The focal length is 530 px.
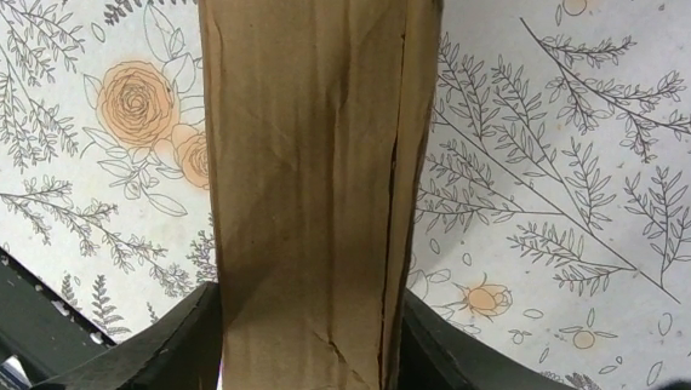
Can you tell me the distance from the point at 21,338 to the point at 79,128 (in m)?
0.13

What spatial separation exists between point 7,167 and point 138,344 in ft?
0.70

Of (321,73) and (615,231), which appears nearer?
(321,73)

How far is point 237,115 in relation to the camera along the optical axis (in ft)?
0.41

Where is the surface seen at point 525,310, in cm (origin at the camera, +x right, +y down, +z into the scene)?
(8.1, 5.3, 24.2)

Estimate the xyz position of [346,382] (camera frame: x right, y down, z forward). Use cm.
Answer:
(0.0, 5.1, 14.1)

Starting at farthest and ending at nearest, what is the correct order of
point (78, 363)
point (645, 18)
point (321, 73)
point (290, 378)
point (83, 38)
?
point (78, 363) > point (83, 38) > point (645, 18) > point (290, 378) > point (321, 73)

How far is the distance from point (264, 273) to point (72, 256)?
0.577 ft

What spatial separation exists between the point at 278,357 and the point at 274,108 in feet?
0.22

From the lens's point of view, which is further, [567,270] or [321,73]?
[567,270]

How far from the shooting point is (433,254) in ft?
0.79

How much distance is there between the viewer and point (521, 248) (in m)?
0.24

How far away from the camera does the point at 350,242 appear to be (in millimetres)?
131

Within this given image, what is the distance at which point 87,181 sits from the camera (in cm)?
25.0

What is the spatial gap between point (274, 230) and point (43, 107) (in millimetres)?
178

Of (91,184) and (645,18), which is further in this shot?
(91,184)

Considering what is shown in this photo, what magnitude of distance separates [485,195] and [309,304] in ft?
0.40

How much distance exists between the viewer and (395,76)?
12.1cm

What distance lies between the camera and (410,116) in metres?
0.12

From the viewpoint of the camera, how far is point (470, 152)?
22.8cm

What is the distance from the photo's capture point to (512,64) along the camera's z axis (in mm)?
219

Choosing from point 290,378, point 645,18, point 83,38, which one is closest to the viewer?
point 290,378

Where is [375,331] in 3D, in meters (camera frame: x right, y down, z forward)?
(0.008, 0.036, 0.137)
